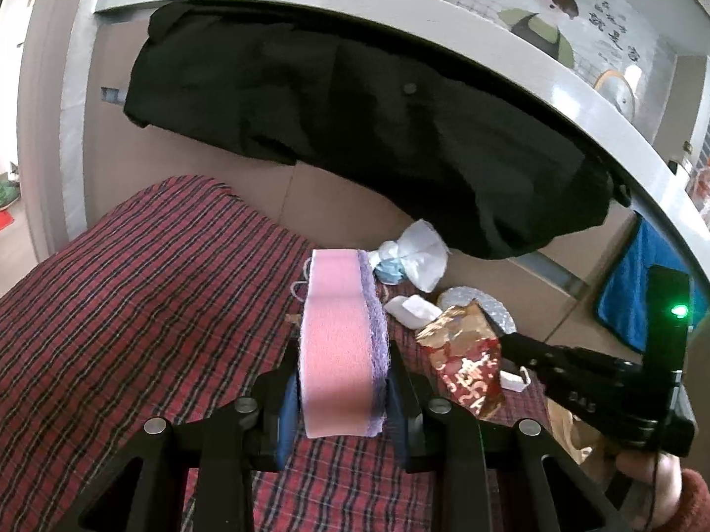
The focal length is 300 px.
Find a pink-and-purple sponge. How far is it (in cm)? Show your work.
Location: (338, 344)
Opposite edges: (299, 343), (387, 343)
Span in the image = 387 - 299 = 88 px
Actual span ≈ 2.9 cm
Distance = focal length × actual span / span in the image = 300 × 2.9 / 88 = 9.9 cm
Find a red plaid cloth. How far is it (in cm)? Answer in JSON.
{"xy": [118, 329], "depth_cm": 19.9}
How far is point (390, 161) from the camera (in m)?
0.299
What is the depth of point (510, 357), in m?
0.202
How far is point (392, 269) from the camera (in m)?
0.359
